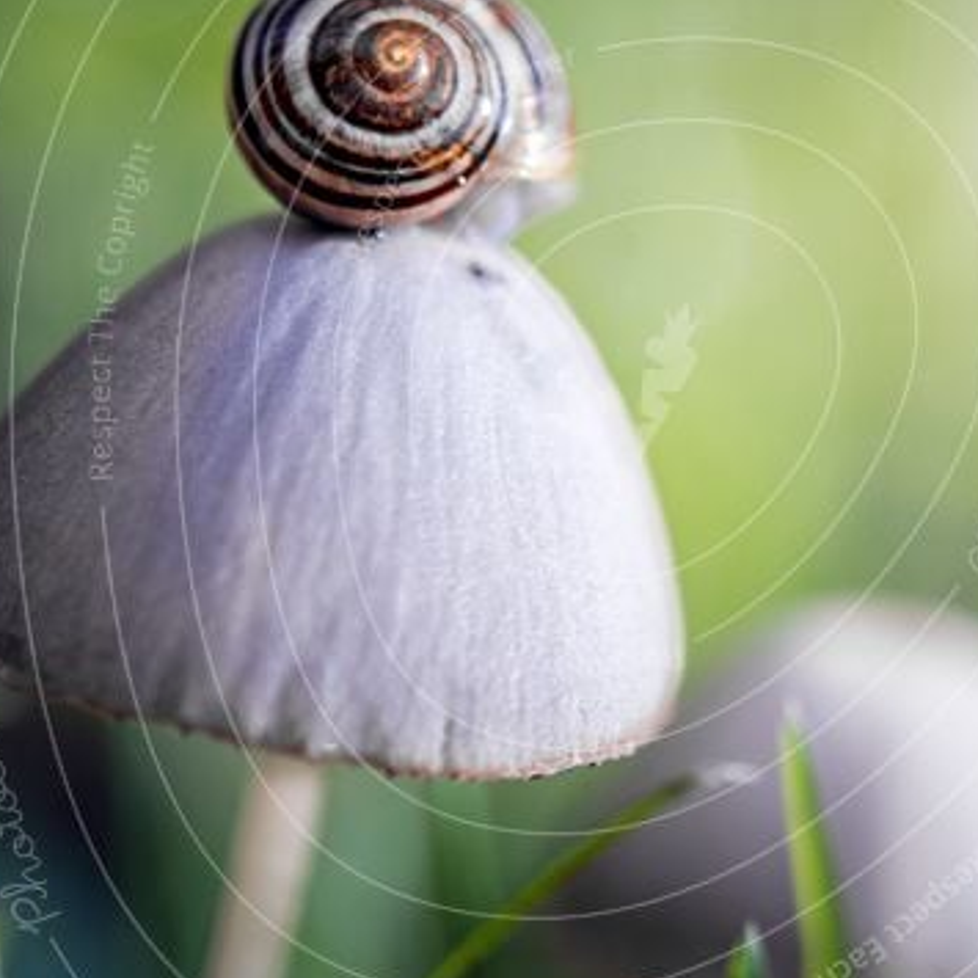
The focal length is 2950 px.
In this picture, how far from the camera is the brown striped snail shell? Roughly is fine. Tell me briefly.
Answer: About 13 centimetres.
